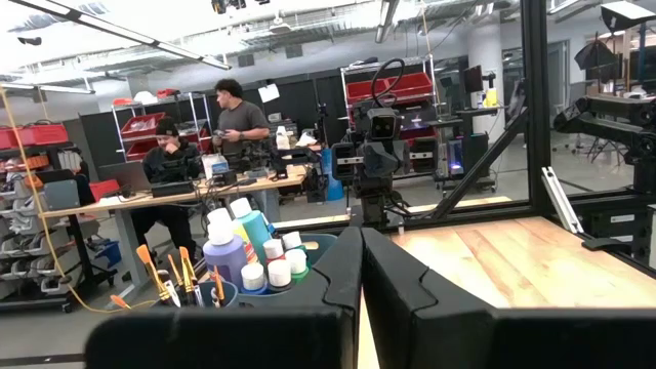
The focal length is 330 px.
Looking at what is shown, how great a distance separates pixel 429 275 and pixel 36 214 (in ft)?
9.690

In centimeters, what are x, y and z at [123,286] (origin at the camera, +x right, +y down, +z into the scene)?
(-170.3, 81.4, 270.3)

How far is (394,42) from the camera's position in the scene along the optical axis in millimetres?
4651

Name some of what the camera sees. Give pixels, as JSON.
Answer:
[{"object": "bottles", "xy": [251, 260]}]

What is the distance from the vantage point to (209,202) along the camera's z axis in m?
2.374

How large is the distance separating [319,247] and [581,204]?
0.587 metres

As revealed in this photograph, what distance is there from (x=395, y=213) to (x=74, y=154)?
2787 mm

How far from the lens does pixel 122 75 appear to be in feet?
15.268

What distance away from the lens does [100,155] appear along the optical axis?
4.549m

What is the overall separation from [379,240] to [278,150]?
215.7cm

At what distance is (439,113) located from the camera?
4.483 m

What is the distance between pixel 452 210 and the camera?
2.550ft

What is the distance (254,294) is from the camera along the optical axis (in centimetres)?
39.8

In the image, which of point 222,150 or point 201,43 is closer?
point 222,150

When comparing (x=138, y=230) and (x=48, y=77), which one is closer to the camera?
(x=138, y=230)

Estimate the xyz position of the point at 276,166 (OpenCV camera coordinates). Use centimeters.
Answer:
(-36.0, -13.8, 220.0)

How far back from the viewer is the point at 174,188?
221.2 cm
